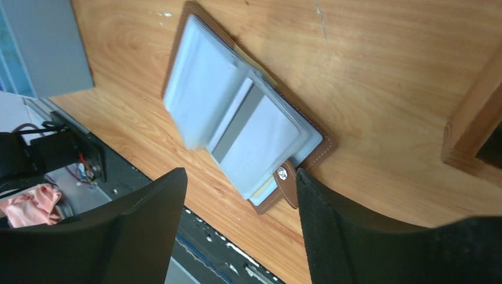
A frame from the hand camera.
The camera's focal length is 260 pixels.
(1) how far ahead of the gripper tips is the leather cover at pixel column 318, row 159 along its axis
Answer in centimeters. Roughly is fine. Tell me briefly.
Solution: Around 2 cm forward.
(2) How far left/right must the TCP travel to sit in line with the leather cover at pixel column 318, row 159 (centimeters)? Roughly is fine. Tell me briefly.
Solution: That's 5 cm to the right.
